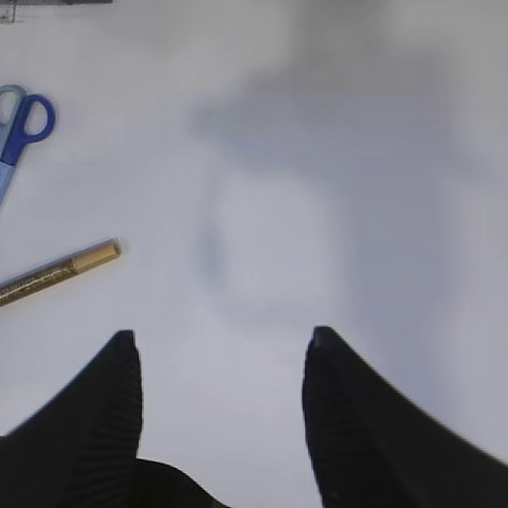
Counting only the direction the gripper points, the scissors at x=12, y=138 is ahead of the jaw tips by 286mm.
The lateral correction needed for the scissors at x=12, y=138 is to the left.
